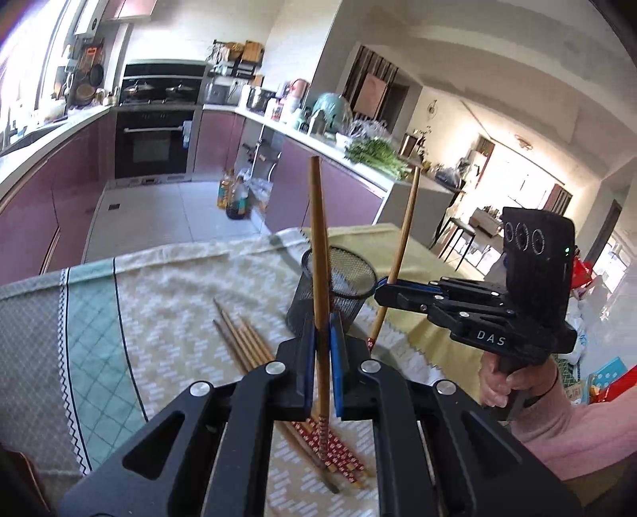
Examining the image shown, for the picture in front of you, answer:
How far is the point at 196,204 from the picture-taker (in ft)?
6.094

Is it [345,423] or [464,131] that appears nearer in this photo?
[345,423]

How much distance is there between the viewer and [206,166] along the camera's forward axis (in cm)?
215.0

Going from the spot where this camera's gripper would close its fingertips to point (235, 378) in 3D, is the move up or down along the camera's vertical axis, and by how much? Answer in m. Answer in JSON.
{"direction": "down", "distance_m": 0.091}

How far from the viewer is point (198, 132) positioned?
1861mm

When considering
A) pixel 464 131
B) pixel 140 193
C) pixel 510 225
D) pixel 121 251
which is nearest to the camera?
pixel 510 225

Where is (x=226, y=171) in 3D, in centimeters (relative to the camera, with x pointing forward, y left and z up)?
(226.6, 96.2, 87.7)

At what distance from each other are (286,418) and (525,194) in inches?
288.29

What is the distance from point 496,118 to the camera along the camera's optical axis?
358.5 centimetres

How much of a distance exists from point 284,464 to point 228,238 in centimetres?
163.0

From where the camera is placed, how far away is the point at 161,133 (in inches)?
64.78

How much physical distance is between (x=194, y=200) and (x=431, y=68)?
3.992m

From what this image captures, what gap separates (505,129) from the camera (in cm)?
382.4

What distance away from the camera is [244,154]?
1.924 metres

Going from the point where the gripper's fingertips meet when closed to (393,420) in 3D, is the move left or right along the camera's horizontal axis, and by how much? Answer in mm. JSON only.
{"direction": "right", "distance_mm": 20}

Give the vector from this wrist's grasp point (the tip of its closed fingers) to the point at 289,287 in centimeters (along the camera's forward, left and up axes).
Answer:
(22.9, 4.7, -1.0)

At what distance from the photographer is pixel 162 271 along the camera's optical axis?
0.942ft

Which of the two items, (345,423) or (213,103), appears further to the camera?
(213,103)

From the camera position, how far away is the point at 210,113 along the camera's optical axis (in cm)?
180.7

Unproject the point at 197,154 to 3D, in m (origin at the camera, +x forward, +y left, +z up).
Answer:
(2.002, 1.197, 1.000)

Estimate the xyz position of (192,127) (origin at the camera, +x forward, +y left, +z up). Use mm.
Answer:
(1794, 1177, 1195)

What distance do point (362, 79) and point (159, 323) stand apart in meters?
3.997

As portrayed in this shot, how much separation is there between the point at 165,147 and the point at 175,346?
2288 mm

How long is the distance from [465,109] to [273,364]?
6612 mm

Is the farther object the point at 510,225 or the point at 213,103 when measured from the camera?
the point at 213,103

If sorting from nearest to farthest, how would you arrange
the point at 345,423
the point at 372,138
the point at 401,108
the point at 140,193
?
the point at 345,423
the point at 372,138
the point at 140,193
the point at 401,108

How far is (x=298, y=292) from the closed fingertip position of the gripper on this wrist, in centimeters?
15.4
